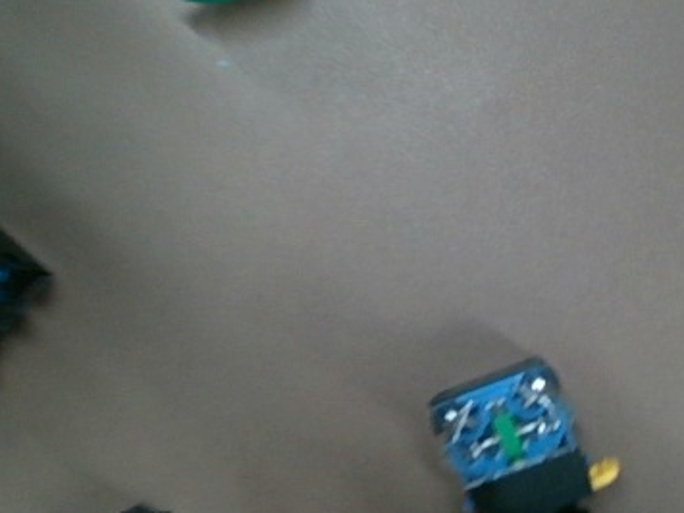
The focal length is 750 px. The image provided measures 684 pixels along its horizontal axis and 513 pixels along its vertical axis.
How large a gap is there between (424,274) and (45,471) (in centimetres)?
13.5

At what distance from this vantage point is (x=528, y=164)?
0.727ft

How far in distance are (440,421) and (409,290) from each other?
4.4 centimetres

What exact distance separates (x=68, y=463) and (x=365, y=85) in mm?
150

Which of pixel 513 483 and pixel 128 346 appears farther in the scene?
pixel 128 346

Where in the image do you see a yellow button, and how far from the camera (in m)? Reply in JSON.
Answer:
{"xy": [530, 512], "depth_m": 0.188}

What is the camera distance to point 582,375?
217 millimetres

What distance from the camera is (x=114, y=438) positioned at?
24.4 cm

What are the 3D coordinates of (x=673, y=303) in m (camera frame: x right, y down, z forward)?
(0.099, 0.014, 0.212)

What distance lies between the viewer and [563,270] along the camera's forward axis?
0.219 metres

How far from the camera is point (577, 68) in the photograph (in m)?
0.220

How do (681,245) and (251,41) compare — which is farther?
(251,41)

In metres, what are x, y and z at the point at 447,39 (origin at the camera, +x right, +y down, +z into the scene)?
(0.033, -0.067, 0.227)

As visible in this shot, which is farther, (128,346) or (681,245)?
(128,346)

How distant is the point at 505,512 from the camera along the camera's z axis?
0.191 meters

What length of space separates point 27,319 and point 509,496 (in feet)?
0.523

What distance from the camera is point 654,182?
0.214 m

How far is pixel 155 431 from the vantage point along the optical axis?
0.241 meters
